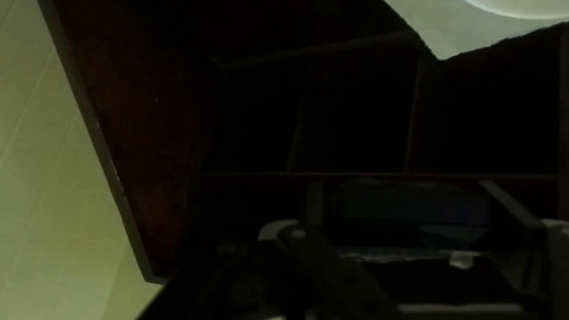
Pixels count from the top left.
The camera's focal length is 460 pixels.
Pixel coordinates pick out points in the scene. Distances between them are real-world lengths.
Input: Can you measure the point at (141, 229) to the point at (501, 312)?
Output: 391 millimetres
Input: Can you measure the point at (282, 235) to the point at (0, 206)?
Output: 723 millimetres
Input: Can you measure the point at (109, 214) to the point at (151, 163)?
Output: 458 millimetres
